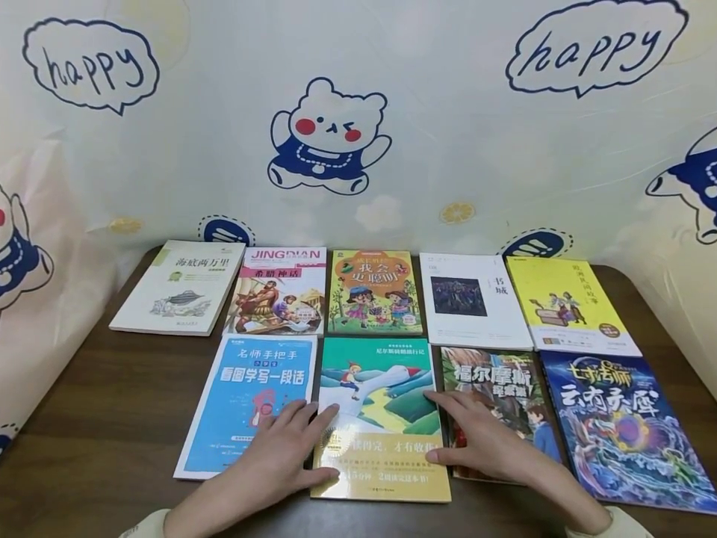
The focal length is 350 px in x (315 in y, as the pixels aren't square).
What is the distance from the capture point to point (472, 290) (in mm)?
689

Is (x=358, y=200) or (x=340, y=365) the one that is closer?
(x=340, y=365)

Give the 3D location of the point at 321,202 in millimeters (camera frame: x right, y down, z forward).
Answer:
(-69, -137, 652)

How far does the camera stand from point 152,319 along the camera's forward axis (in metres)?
0.598

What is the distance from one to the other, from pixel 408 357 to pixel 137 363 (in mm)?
432

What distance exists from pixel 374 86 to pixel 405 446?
53.3 cm

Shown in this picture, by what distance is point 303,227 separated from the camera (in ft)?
2.344

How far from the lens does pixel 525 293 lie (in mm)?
683

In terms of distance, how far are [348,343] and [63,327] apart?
1.454ft

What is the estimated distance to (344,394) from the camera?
0.508 metres

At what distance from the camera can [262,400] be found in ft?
1.638

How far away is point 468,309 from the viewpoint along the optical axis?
657 millimetres

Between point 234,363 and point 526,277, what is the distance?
0.576 metres

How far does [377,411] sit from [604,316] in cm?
46.1

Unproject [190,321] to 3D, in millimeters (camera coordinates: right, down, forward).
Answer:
(-288, 99, 592)

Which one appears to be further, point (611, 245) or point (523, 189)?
point (611, 245)

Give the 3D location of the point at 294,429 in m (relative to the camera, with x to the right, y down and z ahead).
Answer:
(-0.076, 0.211, 0.414)

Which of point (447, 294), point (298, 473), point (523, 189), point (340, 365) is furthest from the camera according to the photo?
point (447, 294)

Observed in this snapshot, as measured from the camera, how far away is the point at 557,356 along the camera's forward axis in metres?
0.588

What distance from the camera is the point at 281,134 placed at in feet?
1.757

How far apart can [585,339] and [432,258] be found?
0.311 m

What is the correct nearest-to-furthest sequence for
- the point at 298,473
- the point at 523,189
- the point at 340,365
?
the point at 298,473 → the point at 340,365 → the point at 523,189

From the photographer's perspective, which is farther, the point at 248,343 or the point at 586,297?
the point at 586,297
